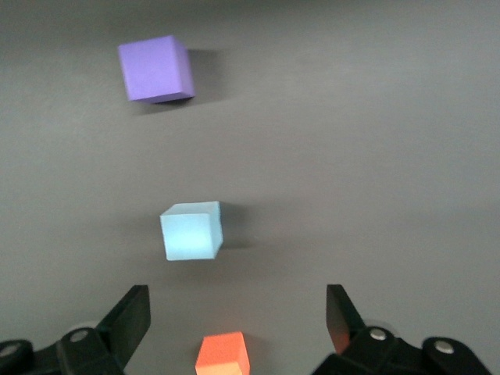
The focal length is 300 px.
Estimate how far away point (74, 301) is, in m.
0.468
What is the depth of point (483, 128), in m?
0.385
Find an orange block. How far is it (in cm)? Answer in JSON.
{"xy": [223, 355], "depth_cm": 42.2}
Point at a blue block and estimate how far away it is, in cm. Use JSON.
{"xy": [191, 228], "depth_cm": 36.7}
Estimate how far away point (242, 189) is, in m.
0.419
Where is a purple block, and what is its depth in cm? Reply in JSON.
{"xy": [155, 64], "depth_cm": 33.5}
